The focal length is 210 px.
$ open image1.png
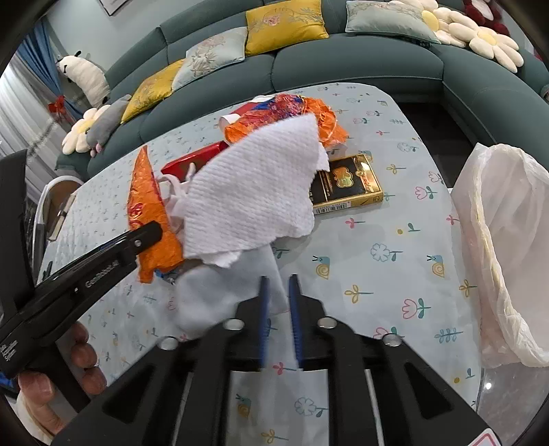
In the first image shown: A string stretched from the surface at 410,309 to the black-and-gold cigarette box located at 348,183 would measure 12 centimeters.
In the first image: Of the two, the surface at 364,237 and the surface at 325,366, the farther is the surface at 364,237.
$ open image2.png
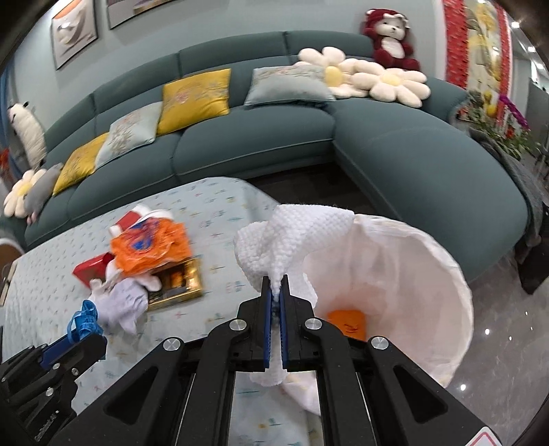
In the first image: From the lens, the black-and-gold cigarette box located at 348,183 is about 18 centimeters away.
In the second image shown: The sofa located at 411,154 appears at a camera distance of 50 centimeters.
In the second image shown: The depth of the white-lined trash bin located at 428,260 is 23 centimeters.
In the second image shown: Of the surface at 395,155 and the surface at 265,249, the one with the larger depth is the surface at 395,155.
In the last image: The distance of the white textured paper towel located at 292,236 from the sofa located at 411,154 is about 59 centimeters.
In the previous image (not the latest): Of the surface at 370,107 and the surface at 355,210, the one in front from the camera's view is the surface at 355,210.
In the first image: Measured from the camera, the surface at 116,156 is 92 centimeters away.
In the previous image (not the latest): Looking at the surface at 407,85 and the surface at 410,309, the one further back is the surface at 407,85.
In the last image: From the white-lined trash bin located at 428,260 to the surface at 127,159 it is 115 centimeters.
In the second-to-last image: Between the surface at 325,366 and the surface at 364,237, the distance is 12 centimeters.
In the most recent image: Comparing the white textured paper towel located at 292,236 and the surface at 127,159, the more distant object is the surface at 127,159.
